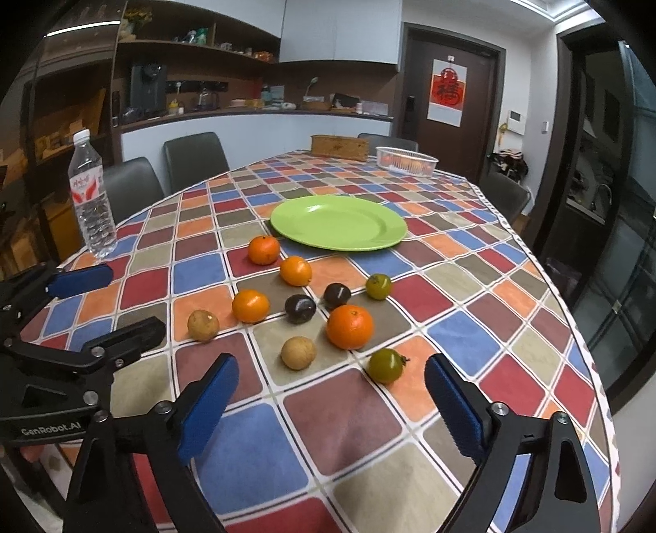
Question: Looking at the largest near (x=349, y=326), how wide is it, in inches?
Answer: 1.5in.

Question: Of the largest near (x=349, y=326) and the empty green plate near (x=339, y=222), which has the smaller depth?
Answer: The largest.

Question: Work out how far the empty green plate near (x=339, y=222) is from the wicker box near (x=339, y=146). Use inches.
Answer: 29.2in.

